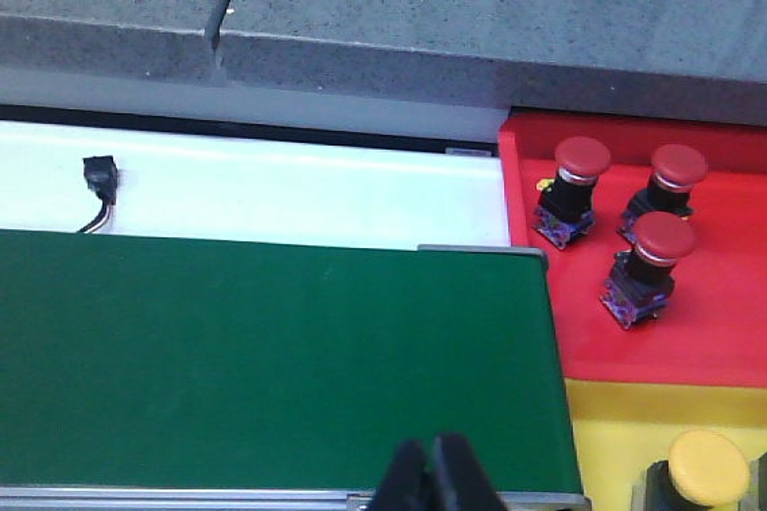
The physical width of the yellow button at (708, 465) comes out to 4 cm.
